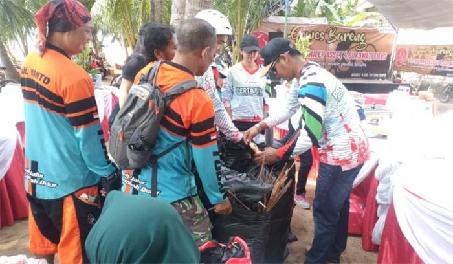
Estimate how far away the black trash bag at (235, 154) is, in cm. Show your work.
Edge pixels: (241, 141), (241, 172)
Physical size ≈ 23.8 cm
Size in pixels = 172 - 141 = 31 px
Focal length ≈ 330 px
Distance from the camera = focal length · physical size / size in pixels = 330 · 23.8 / 31 = 253.4 cm
